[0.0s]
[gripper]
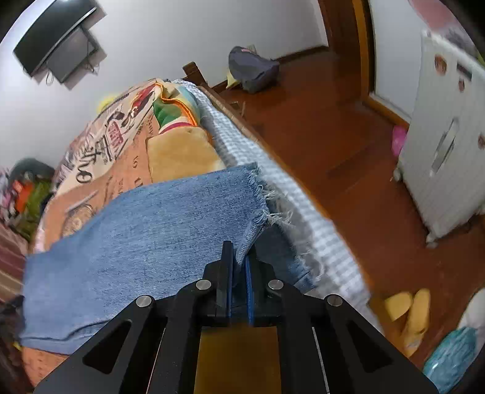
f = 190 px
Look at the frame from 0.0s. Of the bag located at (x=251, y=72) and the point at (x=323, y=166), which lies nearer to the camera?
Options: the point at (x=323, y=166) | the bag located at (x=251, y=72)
the point at (x=323, y=166)
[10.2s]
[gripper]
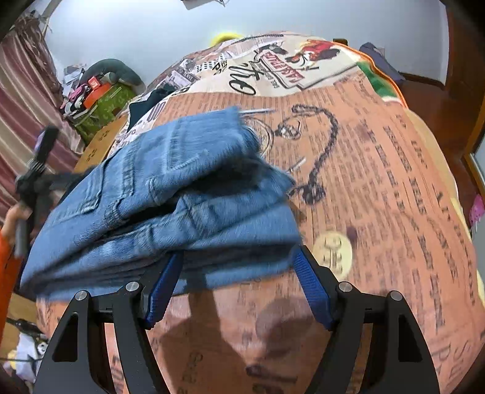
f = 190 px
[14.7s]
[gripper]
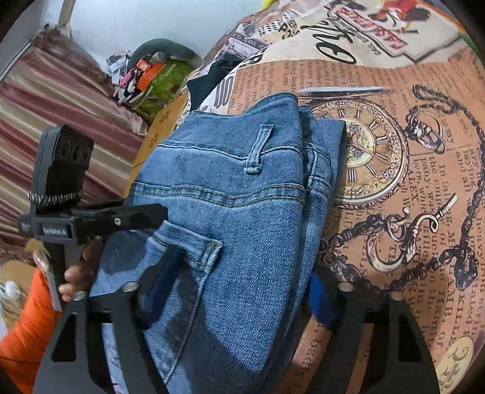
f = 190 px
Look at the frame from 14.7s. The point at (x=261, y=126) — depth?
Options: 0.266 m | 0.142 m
0.142 m
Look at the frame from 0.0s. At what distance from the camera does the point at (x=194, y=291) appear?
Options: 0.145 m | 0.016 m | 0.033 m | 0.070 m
0.070 m
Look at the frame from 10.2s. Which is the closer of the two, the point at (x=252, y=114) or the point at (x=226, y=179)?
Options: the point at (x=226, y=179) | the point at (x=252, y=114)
the point at (x=226, y=179)
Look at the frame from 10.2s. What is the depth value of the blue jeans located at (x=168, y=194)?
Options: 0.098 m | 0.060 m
0.098 m
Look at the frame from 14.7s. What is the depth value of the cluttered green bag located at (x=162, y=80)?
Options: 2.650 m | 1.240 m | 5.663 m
1.240 m
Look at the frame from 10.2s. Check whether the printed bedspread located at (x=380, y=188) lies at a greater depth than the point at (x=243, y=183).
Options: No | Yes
Yes
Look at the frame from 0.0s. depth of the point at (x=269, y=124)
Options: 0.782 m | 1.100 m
1.100 m
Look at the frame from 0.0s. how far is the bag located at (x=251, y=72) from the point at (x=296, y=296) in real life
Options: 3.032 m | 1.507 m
1.507 m
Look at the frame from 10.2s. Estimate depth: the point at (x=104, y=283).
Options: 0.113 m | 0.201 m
0.113 m
